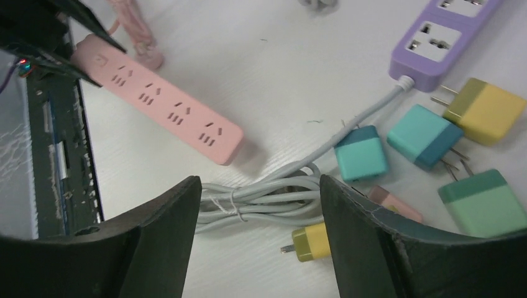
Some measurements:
Q: Which half of the frame is the better place to drop a tool that must not touch the purple strip, right or left? Answer in JSON.
A: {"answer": "left"}
Q: In the camera view, which side of the purple strip, left or right, faces away from the gripper? Answer in JSON.
A: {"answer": "right"}
